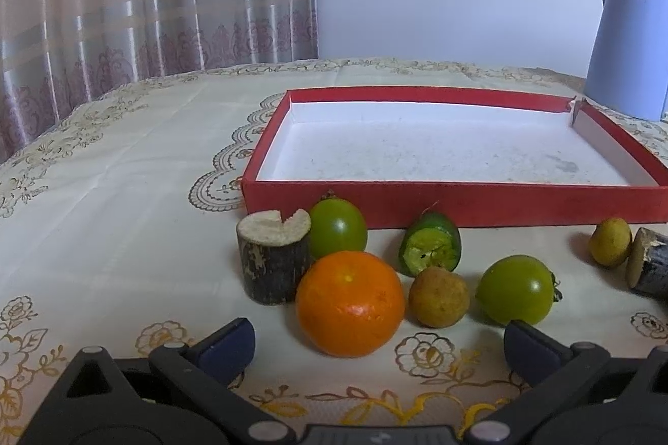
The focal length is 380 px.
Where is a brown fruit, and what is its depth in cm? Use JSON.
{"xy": [439, 298], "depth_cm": 15.3}
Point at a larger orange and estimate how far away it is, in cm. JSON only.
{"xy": [350, 303], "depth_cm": 13.5}
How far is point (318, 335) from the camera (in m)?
0.136
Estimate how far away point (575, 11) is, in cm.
87.2
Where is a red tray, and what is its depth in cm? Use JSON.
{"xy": [462, 209], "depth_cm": 21.0}
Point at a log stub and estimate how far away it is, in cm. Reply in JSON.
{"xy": [274, 254], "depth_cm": 15.5}
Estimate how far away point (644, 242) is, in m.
0.168
